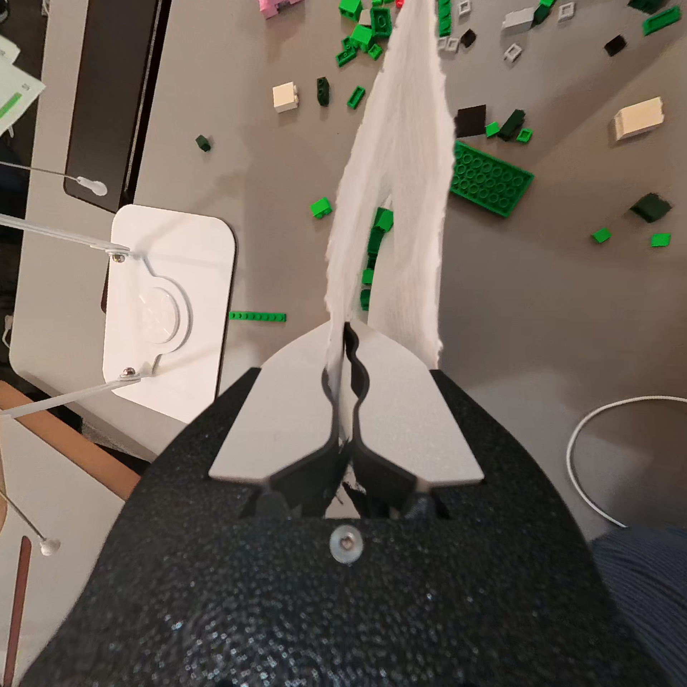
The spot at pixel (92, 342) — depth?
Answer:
36.8 cm
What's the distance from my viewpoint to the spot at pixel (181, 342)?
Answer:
31.6 cm
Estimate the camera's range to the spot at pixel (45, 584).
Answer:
37.7 cm
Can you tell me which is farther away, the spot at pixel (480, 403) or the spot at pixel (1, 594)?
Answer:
The spot at pixel (1, 594)
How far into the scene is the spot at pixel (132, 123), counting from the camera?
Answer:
31.2 cm
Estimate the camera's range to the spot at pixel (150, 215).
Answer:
31.5 cm
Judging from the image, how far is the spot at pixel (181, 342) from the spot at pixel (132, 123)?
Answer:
24.3 cm
